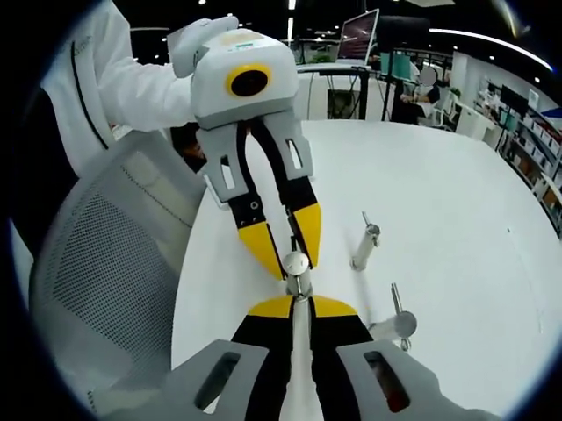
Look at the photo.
* **point (x=293, y=362) range from camera (cm):** 12.7
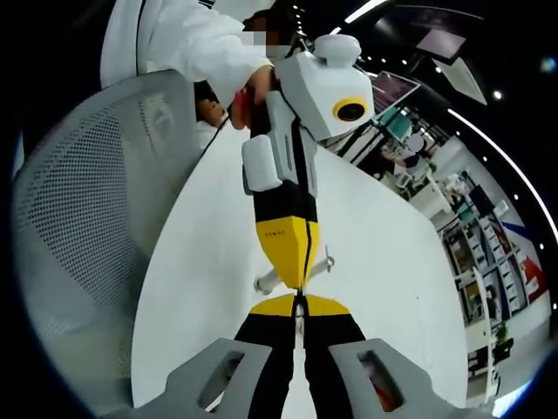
* **point (x=323, y=188) range from camera (cm):** 43.7
